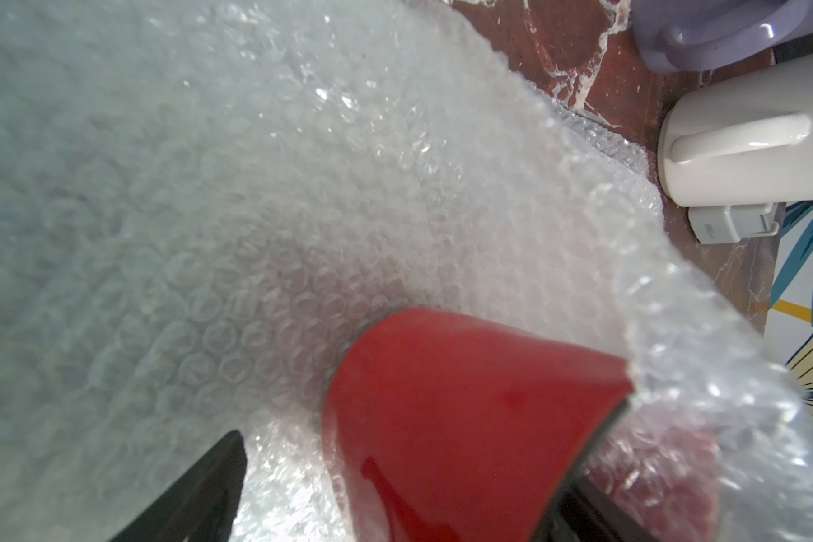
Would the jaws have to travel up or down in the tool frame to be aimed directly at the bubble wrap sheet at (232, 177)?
up

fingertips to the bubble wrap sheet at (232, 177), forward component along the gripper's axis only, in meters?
0.037

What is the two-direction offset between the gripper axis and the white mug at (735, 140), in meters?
right by 0.209, then up by 0.071

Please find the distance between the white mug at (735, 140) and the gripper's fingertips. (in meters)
0.255

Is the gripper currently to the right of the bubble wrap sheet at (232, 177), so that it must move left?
Yes

